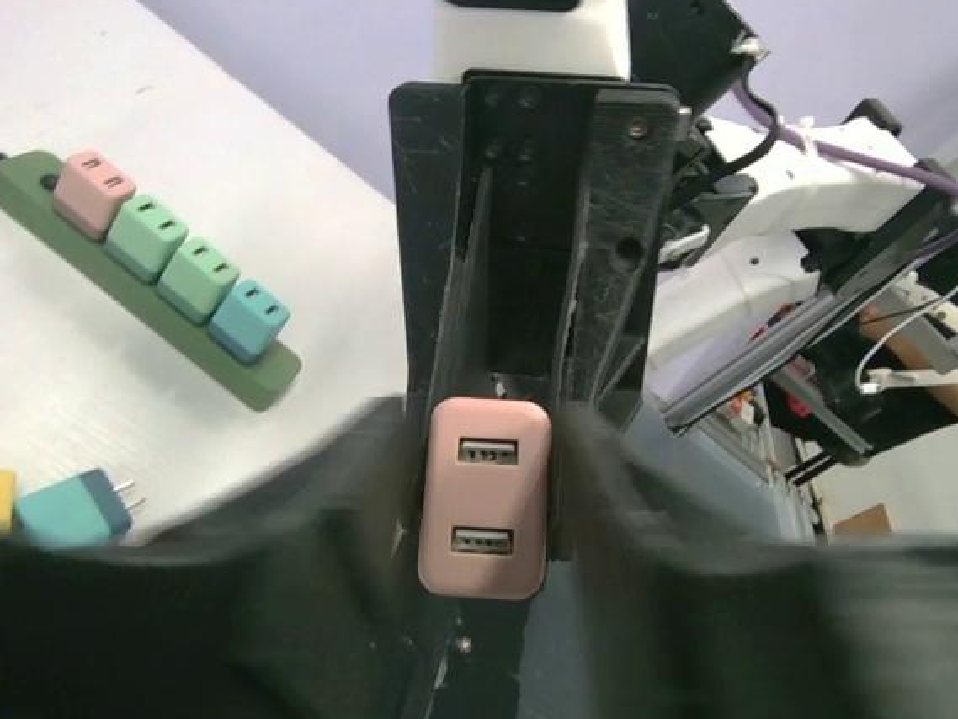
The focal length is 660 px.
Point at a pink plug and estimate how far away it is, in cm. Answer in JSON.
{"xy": [91, 191], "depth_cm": 42.9}
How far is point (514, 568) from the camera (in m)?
0.129
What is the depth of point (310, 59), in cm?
73.5
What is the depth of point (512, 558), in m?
0.130
